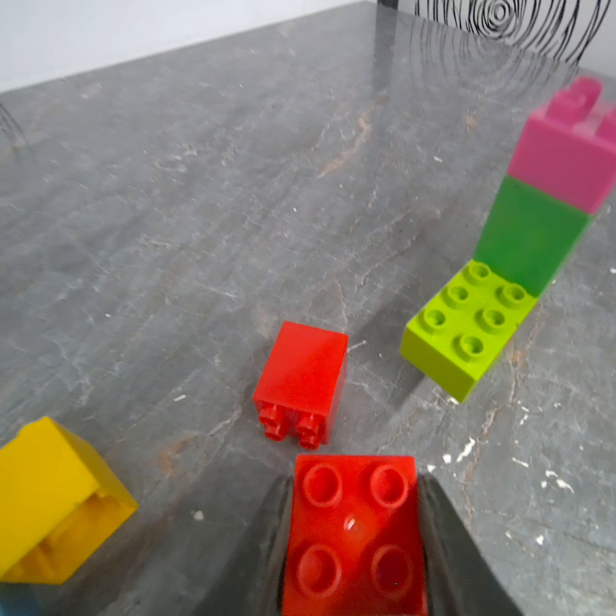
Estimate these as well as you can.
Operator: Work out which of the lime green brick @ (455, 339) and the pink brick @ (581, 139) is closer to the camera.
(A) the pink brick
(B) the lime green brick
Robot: (A)
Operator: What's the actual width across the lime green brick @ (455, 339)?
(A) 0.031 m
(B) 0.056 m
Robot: (A)
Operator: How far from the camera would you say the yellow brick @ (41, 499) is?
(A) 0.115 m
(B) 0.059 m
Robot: (A)
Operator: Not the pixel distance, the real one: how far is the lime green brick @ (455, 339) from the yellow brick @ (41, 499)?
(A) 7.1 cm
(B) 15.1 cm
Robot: (B)
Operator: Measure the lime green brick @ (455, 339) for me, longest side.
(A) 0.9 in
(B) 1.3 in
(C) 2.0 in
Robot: (C)
